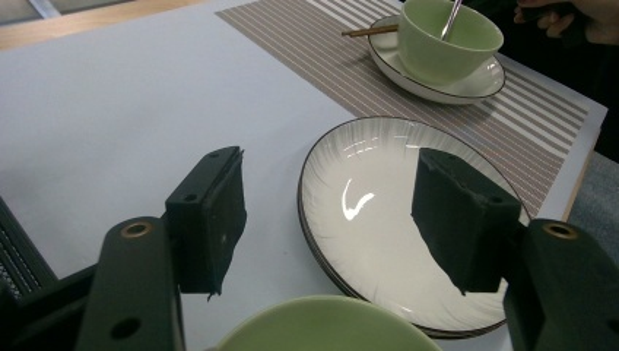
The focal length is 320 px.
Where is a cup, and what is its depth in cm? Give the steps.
Position in the image: (440, 62)
Edge pixels: (399, 42), (502, 42)
Size in the image = 502 − 399 = 103 px
Actual size ≈ 11.7 cm
Distance = focal length × actual size ÷ size in the image = 320 × 11.7 ÷ 103 = 36.3 cm
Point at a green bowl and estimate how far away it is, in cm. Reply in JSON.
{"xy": [326, 323], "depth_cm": 15.0}
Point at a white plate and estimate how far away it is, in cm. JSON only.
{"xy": [482, 84], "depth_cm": 39.4}
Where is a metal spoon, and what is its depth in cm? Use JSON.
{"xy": [450, 24], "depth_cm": 40.5}
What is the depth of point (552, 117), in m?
0.410
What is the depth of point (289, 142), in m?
0.304
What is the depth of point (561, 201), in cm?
32.1
